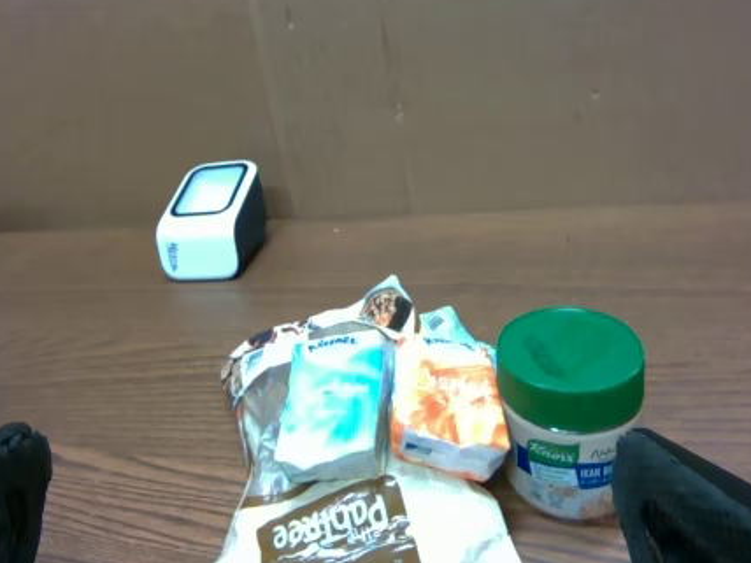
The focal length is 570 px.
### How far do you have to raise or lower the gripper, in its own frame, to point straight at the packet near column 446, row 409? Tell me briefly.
The gripper should go 10.7 cm down.

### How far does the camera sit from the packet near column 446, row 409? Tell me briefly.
26.4 cm from the camera.

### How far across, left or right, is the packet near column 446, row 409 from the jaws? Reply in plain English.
4.7 cm to the right to line up with the packet near column 446, row 409.

